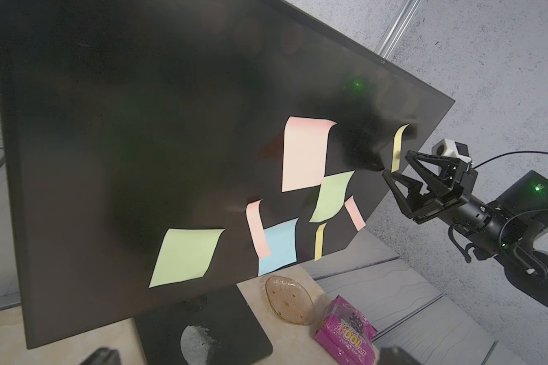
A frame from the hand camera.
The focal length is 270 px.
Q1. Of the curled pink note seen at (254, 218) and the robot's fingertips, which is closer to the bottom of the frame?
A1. The robot's fingertips are closer to the bottom edge than the curled pink note seen at (254, 218).

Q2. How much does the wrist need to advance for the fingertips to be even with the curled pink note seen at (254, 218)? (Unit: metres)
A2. 0.239 metres forward.

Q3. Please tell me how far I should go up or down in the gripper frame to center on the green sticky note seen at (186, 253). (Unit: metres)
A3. The gripper's vertical error to the green sticky note seen at (186, 253), expressed in its own frame, is 0.119 metres down.

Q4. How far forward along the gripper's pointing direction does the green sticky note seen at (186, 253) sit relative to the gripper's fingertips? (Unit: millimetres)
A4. The green sticky note seen at (186, 253) is 199 millimetres ahead.

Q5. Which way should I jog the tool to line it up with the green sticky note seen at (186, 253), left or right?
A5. Left, no doubt.

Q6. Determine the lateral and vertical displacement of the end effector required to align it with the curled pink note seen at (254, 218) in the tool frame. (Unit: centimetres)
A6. The alignment correction needed for the curled pink note seen at (254, 218) in the tool frame is 2.2 centimetres to the right and 9.8 centimetres down.

